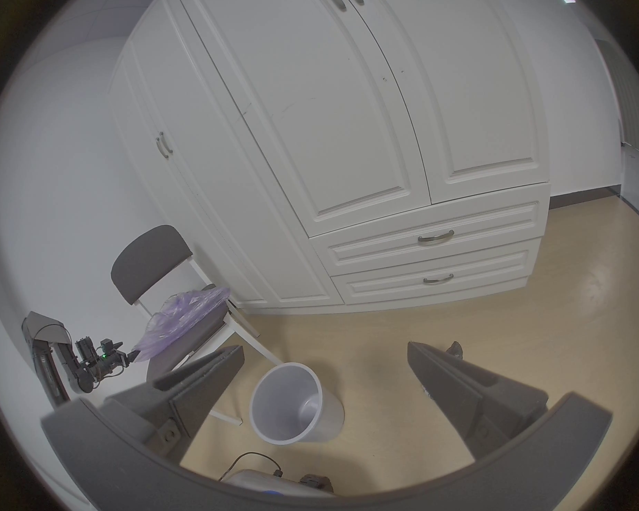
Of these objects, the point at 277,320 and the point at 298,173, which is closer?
the point at 298,173

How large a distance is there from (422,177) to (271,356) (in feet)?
2.561

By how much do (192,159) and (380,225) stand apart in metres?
0.713

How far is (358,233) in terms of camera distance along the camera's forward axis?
21.48 inches

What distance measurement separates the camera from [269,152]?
46.4 cm

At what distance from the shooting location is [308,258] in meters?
0.676

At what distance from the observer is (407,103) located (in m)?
0.303

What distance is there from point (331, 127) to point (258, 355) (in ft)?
3.371

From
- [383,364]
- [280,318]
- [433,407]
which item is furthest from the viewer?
[280,318]

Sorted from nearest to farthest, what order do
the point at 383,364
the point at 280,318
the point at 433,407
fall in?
1. the point at 433,407
2. the point at 383,364
3. the point at 280,318

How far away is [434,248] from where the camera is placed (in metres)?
0.492

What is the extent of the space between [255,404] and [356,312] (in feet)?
1.881

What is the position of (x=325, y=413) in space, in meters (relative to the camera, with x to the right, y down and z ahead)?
(0.013, 0.387, 0.348)

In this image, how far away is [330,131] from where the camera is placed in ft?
1.285

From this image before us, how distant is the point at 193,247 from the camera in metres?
0.875

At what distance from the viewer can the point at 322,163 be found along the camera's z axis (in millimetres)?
449

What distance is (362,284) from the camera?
681mm

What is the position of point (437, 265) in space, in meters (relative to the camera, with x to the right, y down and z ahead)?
(0.396, 0.032, 0.528)

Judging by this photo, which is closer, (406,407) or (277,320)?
(406,407)

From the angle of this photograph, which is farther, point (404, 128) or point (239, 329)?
point (239, 329)

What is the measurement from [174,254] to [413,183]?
0.936m

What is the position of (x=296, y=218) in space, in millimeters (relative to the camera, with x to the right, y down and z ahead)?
(-76, -123, 580)

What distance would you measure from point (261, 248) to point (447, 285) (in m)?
0.742
